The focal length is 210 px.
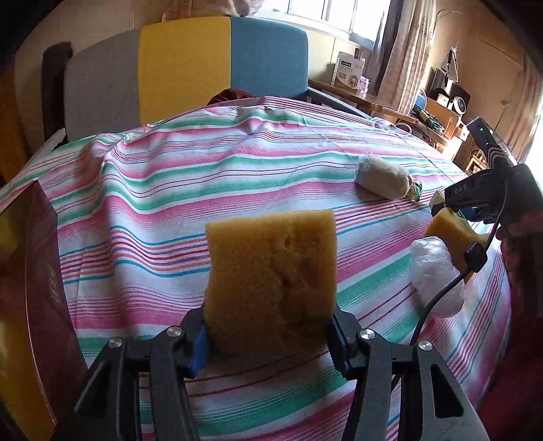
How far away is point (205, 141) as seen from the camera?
0.871 ft

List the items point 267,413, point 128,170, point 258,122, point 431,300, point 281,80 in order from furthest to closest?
point 281,80 → point 258,122 → point 128,170 → point 431,300 → point 267,413

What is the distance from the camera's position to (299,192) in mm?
208

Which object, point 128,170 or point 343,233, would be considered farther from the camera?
point 128,170

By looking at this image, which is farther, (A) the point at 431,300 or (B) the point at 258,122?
(B) the point at 258,122

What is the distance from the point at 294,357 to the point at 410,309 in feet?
0.335

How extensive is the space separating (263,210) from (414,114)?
190.0cm

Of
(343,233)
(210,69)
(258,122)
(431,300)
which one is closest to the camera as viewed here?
(431,300)

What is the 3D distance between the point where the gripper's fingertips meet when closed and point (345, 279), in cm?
5.9

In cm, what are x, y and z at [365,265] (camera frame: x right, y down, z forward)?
(7.8, 2.3, 15.7)

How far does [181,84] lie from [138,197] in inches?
28.52

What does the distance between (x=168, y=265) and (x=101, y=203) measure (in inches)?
4.07

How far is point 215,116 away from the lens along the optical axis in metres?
0.301

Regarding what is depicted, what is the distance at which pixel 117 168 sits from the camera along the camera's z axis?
181 millimetres

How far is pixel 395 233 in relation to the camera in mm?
191

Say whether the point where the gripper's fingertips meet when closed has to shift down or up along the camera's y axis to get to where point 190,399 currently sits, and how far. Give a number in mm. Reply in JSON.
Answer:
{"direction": "down", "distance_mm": 45}

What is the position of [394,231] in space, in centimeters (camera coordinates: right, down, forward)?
(13.2, -0.6, 19.3)

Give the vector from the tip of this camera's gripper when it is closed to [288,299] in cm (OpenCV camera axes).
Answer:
(0.8, -0.9, -4.8)

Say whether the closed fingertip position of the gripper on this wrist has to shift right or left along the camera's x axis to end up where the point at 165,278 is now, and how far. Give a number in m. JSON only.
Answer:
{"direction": "left", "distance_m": 0.069}

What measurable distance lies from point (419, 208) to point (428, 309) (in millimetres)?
177

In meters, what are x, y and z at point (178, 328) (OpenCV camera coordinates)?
(-0.038, 0.038, 0.075)

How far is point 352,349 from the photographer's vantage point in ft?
0.215

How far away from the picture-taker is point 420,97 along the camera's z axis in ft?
3.970

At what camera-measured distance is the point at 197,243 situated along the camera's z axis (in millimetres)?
149

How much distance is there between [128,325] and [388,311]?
17.6 centimetres

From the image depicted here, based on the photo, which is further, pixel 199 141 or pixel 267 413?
pixel 199 141

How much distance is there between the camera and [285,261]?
82 millimetres
